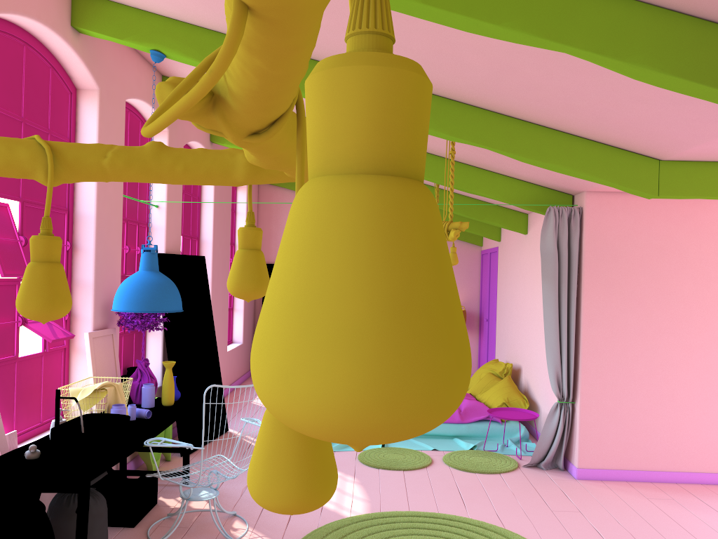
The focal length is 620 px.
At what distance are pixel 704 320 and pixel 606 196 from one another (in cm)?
159

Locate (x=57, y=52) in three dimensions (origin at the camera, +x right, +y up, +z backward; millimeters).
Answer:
(-2347, 1742, -4847)

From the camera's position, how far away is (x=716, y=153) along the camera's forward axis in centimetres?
434

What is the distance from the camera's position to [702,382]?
6.30 meters

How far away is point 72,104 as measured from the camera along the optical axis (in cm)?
521

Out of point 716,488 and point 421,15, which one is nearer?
point 421,15

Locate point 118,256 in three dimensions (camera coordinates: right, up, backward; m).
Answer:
(-2.22, 0.19, -5.75)

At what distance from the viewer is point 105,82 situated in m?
5.37

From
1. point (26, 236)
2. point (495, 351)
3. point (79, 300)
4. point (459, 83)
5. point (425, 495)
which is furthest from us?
point (495, 351)

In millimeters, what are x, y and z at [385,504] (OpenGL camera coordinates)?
(238, -2005, -5484)

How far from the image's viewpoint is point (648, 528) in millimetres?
5119

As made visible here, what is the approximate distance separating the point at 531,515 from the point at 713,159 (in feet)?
10.5

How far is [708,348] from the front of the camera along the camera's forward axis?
6.30 m

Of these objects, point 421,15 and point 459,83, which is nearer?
point 421,15

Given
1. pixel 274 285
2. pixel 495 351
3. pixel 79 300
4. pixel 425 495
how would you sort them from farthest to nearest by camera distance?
pixel 495 351, pixel 425 495, pixel 79 300, pixel 274 285

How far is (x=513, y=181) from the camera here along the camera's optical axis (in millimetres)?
6670

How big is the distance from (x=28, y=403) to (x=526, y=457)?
5.10m

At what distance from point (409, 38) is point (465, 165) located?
3.05 meters

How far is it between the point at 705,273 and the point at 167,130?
19.5ft

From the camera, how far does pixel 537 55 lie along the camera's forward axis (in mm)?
3466

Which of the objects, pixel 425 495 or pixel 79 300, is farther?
pixel 425 495

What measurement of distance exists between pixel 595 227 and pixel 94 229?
477 centimetres

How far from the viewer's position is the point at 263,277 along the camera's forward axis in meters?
1.45
